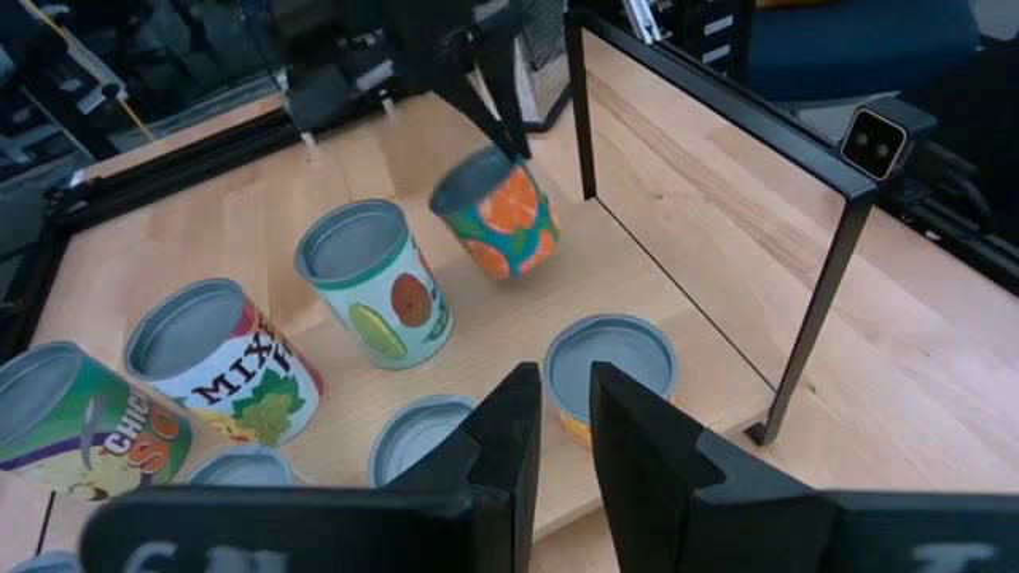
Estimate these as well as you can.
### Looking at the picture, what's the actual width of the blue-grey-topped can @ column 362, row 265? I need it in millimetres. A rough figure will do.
58

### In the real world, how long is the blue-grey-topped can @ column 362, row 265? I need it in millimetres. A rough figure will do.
102

